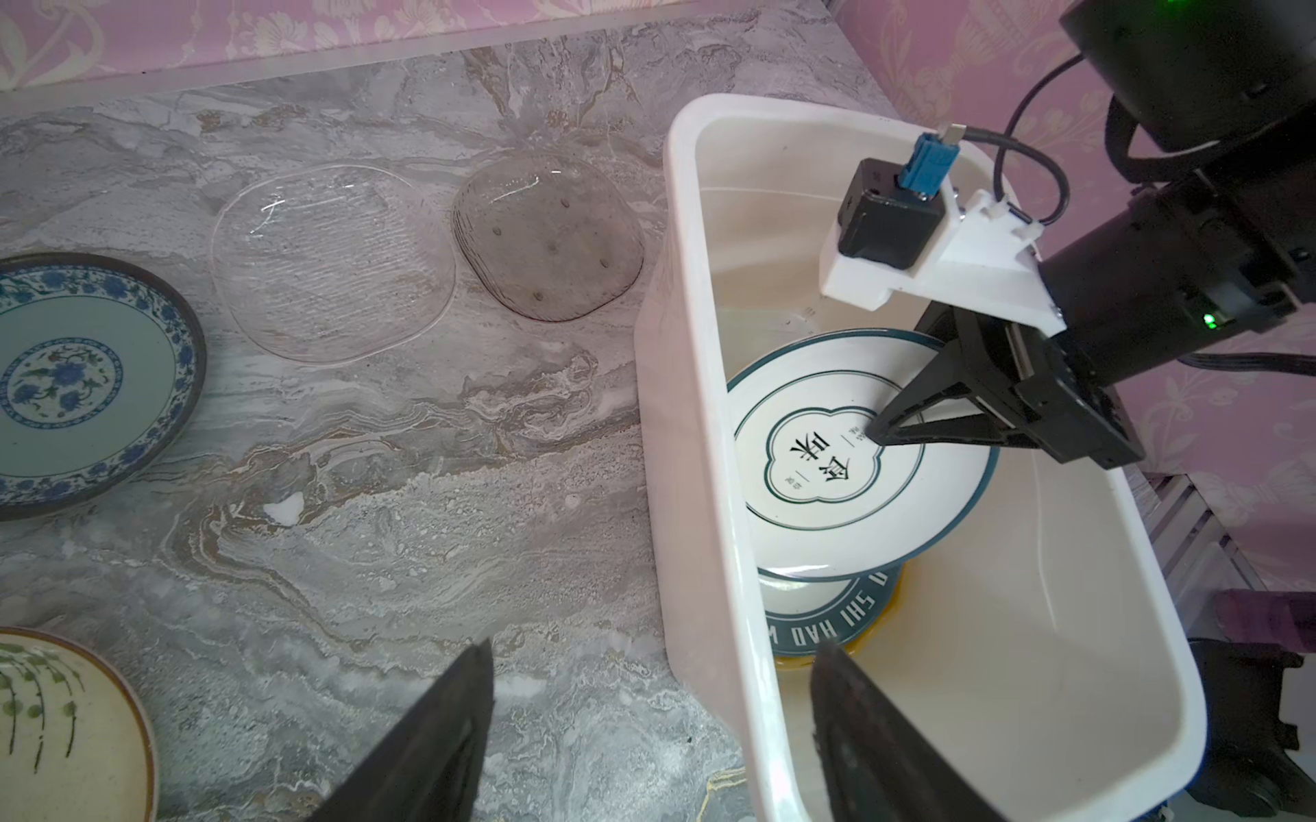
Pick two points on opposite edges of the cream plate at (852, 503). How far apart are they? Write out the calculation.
Actual size ≈ 14.9 cm
Edges: (843, 331), (887, 565)
Size in pixels = √((887 - 843)² + (565 - 331)²) = 238 px
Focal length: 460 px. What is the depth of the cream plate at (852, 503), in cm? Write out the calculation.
Distance = focal length × actual size / size in pixels = 460 × 14.9 / 238 = 28.8 cm
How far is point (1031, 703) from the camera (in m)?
0.250
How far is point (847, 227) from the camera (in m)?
0.180
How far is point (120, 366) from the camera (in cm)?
28.4
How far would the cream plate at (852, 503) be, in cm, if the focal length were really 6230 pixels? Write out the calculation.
Distance = focal length × actual size / size in pixels = 6230 × 14.9 / 238 = 390.0 cm
